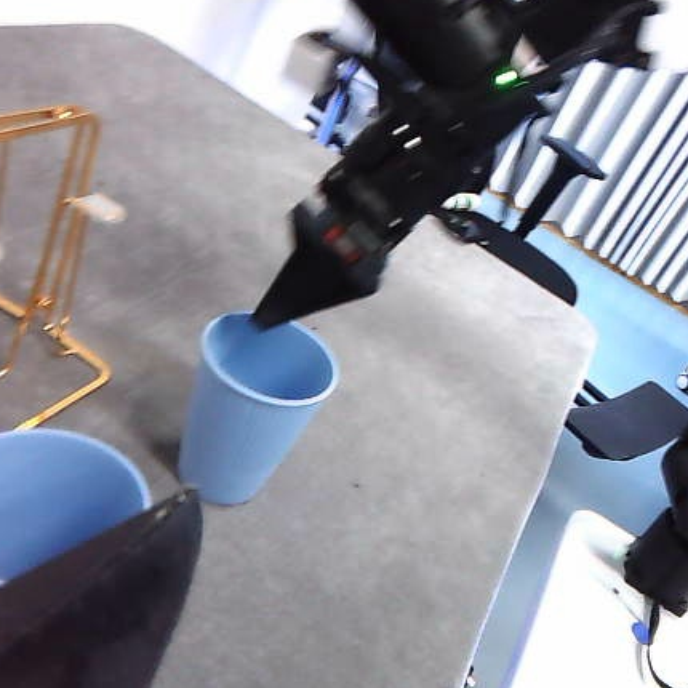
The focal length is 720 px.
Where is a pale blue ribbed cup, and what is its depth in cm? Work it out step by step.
Location: (252, 434)
Opposite edges: (191, 400), (307, 422)
Apparent size = sqrt((307 - 191)^2 + (422 - 400)^2) = 118 px
Real size ≈ 7.0 cm
Depth = focal length * real size / apparent size = 720 * 7.0 / 118 = 42.7 cm
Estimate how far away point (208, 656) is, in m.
0.394
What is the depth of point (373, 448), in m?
0.582
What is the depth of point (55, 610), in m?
0.089
